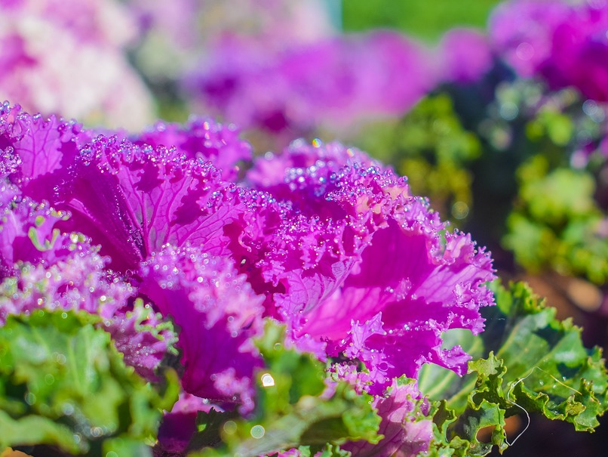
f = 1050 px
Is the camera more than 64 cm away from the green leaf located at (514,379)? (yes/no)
No.
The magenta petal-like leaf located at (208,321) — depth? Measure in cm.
36.1 cm.
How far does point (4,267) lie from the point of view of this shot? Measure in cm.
36.9 cm.
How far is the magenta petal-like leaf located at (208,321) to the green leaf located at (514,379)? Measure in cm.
13.2 cm.
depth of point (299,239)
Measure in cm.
38.4 cm.
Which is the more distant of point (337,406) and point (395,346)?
Point (395,346).
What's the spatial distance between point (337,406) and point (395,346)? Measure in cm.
6.2 cm.
